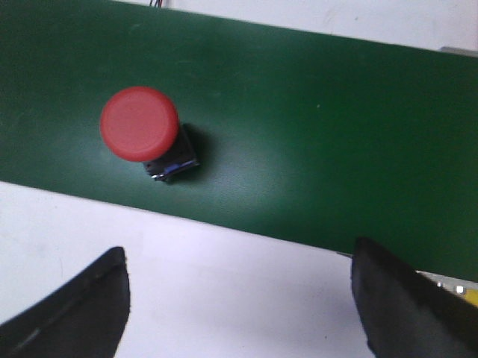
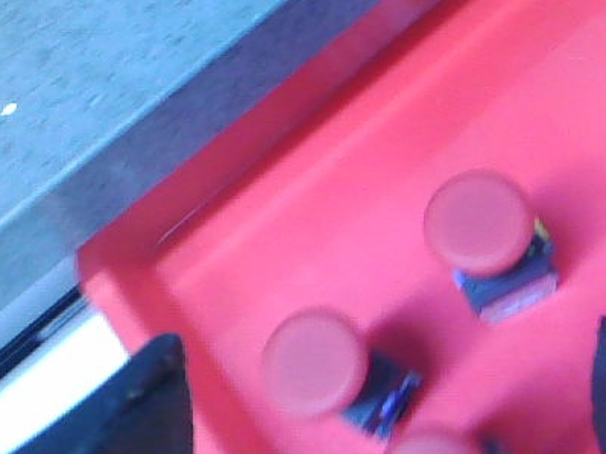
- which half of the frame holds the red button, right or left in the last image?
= right
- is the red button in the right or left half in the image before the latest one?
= left
